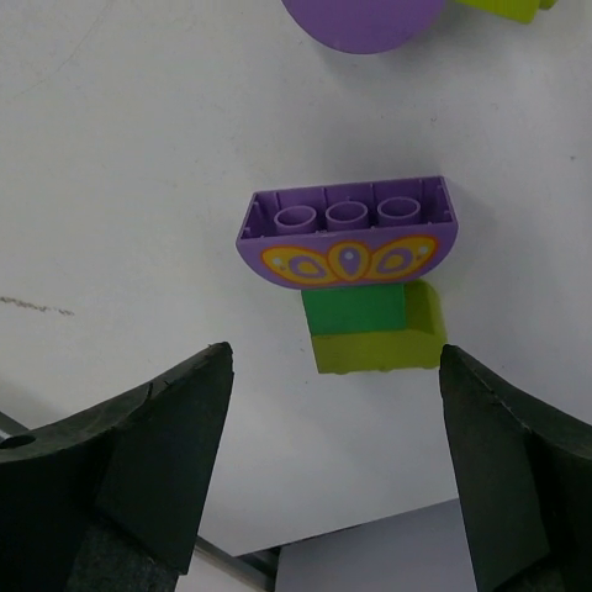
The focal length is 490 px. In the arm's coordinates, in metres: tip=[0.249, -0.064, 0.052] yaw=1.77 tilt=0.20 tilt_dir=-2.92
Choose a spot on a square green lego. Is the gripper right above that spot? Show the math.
Square green lego: pixel (337, 311)
Where the gripper would land: (335, 332)
Offset right in the picture ~ 0.001 m
Offset up in the picture ~ 0.009 m
Picture right, in the arm's axes = (cos(yaw), sin(yaw)) = (cos(1.77), sin(1.77)) = (-0.198, 0.980)
Picture up, in the arm's axes = (-sin(yaw), cos(yaw)) = (-0.980, -0.198)
Move = offset right * picture right + offset up * picture up = 0.001 * (-0.198, 0.980) + 0.009 * (-0.980, -0.198) = (-0.009, -0.001) m
New position = tip + move = (0.249, -0.064) + (-0.009, -0.001) = (0.240, -0.065) m
Distance to move = sqrt((-0.009)**2 + (-0.001)**2) = 0.009 m
Lined up (within 0.02 m)? 0.009 < 0.02, so yes
